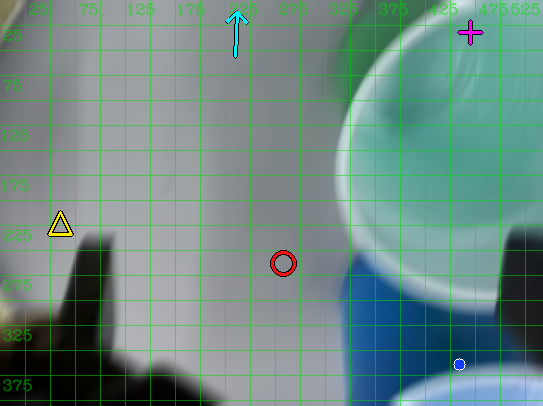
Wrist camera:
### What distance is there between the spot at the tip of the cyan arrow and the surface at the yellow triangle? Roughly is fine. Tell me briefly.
Best guess: 13 cm.

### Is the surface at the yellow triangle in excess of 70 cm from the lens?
no

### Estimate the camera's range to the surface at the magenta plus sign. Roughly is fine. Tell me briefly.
31 cm from the camera.

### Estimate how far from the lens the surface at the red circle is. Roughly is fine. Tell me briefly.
Close to 35 cm.

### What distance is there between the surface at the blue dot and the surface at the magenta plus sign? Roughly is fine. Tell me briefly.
Approximately 13 cm.

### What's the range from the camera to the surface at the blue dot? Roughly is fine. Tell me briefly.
Estimated at 27 cm.

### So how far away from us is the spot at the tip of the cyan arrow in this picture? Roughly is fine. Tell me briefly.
30 cm, roughly.

